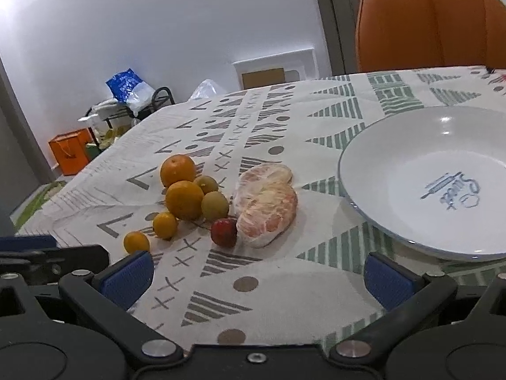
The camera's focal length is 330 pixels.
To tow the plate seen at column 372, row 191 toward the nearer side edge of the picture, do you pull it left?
no
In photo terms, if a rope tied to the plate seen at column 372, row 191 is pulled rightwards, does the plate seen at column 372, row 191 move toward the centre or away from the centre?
away from the centre
